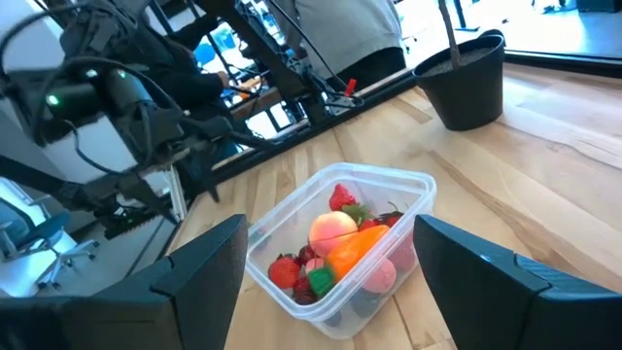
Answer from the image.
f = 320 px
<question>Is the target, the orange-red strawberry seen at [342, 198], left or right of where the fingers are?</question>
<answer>right</answer>
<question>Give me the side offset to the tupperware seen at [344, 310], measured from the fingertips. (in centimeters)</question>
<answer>right 1.6 centimeters</answer>
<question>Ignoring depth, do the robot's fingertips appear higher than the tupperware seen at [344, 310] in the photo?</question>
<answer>yes</answer>
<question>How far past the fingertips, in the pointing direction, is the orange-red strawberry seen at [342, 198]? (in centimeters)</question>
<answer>24.6 centimeters</answer>
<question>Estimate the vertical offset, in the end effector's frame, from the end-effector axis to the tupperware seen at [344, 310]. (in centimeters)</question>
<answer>down 13.2 centimeters</answer>
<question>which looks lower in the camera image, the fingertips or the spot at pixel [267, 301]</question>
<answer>the spot at pixel [267, 301]</answer>
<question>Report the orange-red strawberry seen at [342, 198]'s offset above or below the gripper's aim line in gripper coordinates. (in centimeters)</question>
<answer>down 10.2 centimeters</answer>
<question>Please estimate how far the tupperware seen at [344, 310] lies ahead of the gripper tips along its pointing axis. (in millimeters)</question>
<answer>100 millimeters</answer>
